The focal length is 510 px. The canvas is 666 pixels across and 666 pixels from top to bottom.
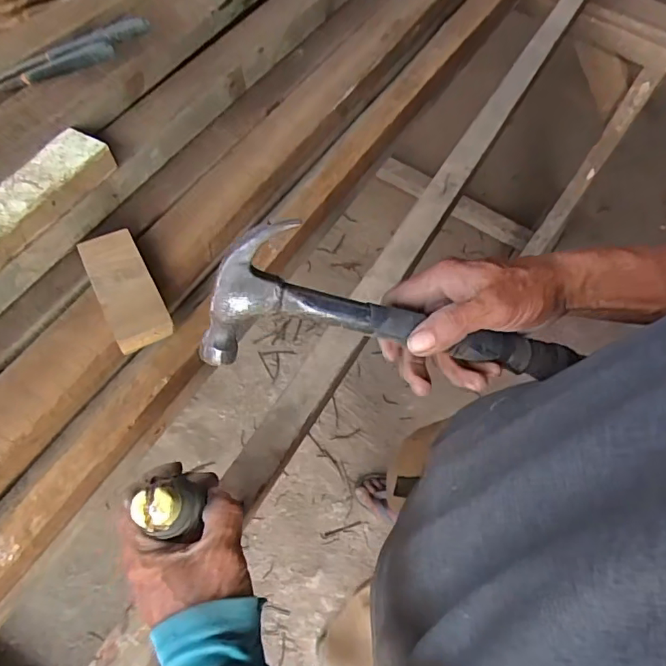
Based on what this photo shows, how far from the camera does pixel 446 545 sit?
353mm

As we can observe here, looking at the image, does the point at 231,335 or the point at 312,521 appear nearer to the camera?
the point at 231,335

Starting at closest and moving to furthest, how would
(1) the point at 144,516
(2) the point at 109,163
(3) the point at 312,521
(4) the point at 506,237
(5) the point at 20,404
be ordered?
(1) the point at 144,516, (5) the point at 20,404, (2) the point at 109,163, (3) the point at 312,521, (4) the point at 506,237

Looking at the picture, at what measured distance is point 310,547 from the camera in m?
1.186

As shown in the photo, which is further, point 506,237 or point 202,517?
point 506,237

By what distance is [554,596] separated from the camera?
221mm

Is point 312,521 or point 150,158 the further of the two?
point 312,521

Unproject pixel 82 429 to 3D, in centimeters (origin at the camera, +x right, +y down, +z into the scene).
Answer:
(-22.5, 8.6, 46.0)

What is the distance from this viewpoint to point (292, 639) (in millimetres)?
1100

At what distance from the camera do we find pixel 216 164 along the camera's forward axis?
593 millimetres

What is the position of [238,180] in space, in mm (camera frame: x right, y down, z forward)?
(-106, -172, 578)

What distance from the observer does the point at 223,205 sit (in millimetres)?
563

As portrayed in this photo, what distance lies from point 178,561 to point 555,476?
0.235 meters

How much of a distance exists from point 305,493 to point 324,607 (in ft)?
0.827

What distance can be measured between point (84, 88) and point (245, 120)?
0.179 metres

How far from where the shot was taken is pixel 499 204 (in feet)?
6.750

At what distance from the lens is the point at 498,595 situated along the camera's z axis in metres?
0.273

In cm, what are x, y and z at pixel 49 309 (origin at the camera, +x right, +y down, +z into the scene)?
(-27.0, -2.2, 48.8)

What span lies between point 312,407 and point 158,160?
319mm

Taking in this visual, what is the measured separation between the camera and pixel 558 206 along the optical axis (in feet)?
4.642

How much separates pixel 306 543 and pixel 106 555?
438mm

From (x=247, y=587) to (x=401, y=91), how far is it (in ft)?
2.117

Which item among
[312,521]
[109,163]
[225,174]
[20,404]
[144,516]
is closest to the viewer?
[144,516]
